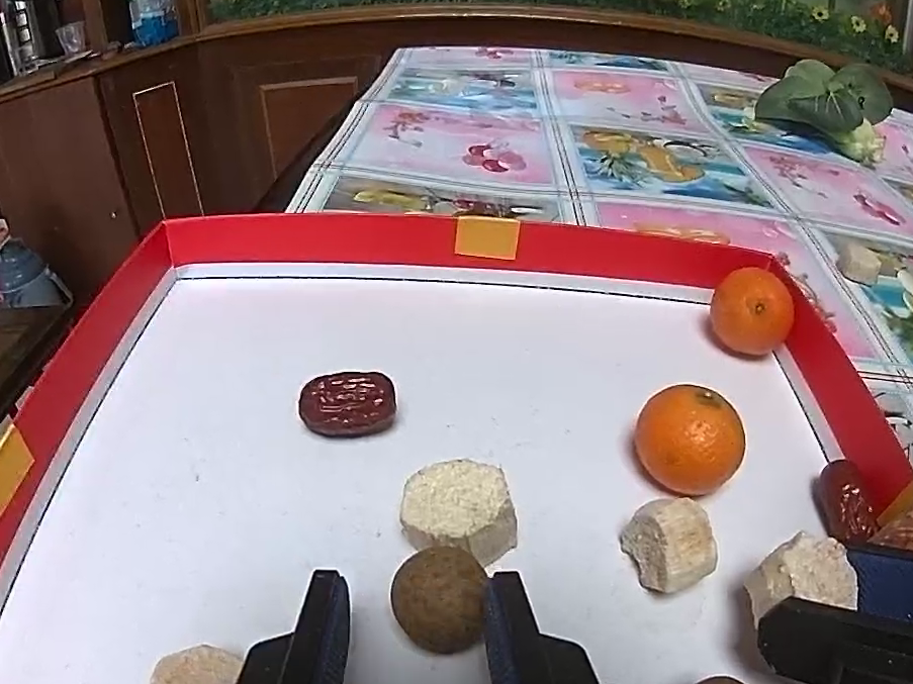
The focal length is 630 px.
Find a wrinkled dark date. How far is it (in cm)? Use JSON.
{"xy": [350, 403], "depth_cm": 17.5}
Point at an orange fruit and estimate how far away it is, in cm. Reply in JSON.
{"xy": [687, 430], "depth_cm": 15.4}
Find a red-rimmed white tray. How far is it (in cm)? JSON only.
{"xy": [176, 508], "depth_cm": 16.4}
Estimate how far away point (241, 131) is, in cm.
130.7
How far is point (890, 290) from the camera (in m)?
0.26
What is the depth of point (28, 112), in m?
1.09
